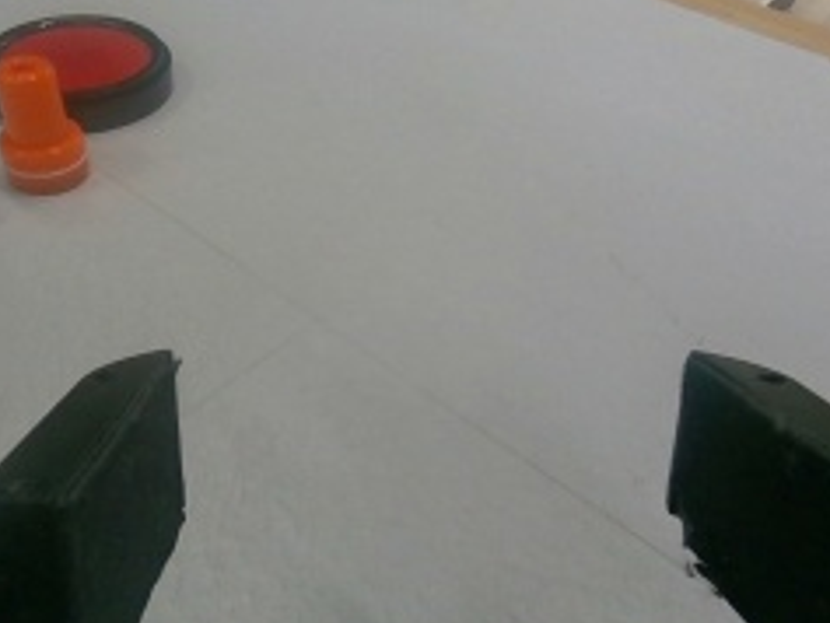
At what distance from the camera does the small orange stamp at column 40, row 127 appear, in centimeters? 23.0 cm
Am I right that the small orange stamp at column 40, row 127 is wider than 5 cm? no
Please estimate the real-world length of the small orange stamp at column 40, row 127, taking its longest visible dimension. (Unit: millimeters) 41 mm
